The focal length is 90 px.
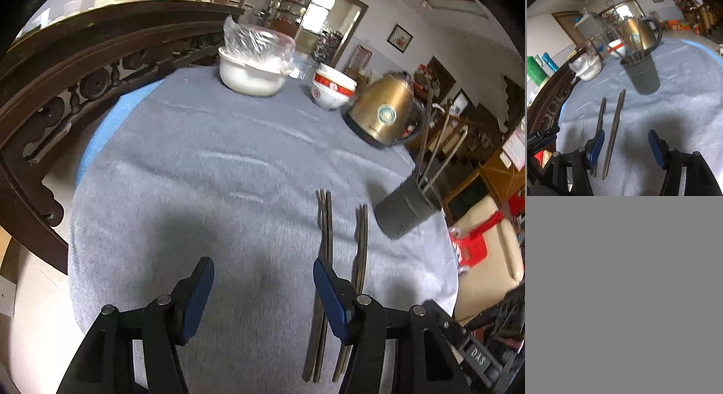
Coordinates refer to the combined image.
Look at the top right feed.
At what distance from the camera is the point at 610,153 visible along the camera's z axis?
0.585 feet

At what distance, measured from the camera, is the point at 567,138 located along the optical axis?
285 millimetres

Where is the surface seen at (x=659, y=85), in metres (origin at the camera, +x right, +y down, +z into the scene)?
(0.098, -0.036, 0.247)

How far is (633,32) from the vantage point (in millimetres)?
363

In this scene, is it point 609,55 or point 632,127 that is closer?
point 632,127

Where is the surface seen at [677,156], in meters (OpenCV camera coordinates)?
(0.044, 0.048, 0.057)

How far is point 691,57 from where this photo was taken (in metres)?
0.264

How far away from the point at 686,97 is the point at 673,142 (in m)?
0.109

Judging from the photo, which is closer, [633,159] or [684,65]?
[633,159]

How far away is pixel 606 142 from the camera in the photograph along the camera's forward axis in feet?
0.675

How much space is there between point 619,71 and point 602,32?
266.1 centimetres

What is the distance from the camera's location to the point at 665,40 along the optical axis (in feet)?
1.526

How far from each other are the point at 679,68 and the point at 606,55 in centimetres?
217.4

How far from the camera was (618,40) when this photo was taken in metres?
0.465

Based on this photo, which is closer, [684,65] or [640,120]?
[640,120]

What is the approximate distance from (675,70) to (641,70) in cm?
14.5

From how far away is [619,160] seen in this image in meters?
0.160

